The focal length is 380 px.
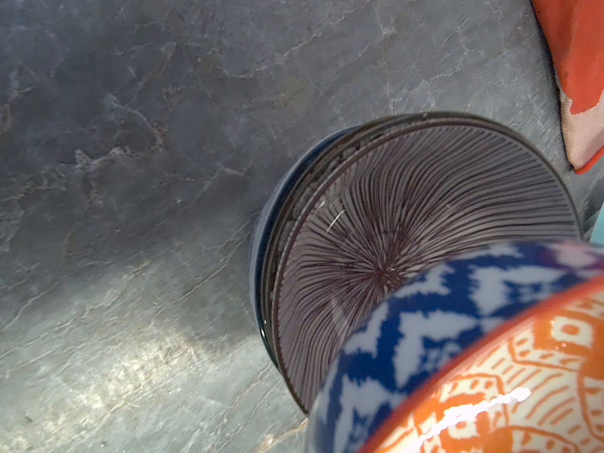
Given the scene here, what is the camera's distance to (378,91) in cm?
23.4

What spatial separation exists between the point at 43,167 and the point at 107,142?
2.5 cm

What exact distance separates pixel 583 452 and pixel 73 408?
7.77 inches

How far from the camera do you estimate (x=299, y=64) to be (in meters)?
0.21

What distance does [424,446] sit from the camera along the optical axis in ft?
0.43

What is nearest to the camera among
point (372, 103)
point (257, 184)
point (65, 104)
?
point (65, 104)

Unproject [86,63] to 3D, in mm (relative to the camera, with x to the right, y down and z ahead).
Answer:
(-87, -61, 162)

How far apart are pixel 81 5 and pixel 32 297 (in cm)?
11.0

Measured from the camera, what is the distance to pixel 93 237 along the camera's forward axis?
0.17 m

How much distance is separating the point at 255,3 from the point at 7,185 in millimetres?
132

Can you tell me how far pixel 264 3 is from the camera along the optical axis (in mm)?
197

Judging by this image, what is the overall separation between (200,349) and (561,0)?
0.33 meters

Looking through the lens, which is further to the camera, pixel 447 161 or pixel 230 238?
pixel 230 238

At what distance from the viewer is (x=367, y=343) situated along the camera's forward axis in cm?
7.5

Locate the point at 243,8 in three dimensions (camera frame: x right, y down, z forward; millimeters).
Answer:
(-28, -96, 192)

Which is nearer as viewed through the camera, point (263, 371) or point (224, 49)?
point (224, 49)

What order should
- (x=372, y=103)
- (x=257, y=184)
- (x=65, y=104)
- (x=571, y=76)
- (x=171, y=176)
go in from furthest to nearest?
(x=571, y=76) → (x=372, y=103) → (x=257, y=184) → (x=171, y=176) → (x=65, y=104)

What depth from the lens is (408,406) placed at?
58 millimetres

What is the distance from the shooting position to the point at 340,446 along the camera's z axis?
64mm

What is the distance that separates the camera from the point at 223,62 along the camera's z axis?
189mm

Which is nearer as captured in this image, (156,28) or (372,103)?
(156,28)

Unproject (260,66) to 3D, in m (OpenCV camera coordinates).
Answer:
(-0.020, -0.073, 0.198)

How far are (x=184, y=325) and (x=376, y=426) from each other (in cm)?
14.6
